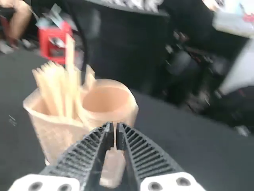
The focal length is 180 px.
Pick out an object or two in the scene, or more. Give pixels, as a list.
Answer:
- basket (51, 131)
- cups (109, 102)

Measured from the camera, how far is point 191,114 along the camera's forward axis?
466mm

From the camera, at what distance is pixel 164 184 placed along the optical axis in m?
0.075

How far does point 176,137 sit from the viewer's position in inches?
16.16

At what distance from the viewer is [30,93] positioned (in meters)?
0.482

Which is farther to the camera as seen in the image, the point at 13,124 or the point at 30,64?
the point at 30,64

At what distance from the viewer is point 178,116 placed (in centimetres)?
45.7

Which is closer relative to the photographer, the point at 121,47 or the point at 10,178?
the point at 10,178

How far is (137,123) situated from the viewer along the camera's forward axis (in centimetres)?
43.2

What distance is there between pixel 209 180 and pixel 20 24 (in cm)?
183.9

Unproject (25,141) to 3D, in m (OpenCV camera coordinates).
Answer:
(-0.206, 0.100, 0.377)

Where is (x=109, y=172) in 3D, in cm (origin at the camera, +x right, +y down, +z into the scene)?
(-2.3, 12.5, 28.5)

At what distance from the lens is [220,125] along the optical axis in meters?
0.445

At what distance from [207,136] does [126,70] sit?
1.343 feet

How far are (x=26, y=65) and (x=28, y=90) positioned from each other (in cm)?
12.8

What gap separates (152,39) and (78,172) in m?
0.578

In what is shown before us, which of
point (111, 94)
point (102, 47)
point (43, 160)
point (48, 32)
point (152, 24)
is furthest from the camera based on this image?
point (48, 32)

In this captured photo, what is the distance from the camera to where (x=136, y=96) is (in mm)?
502
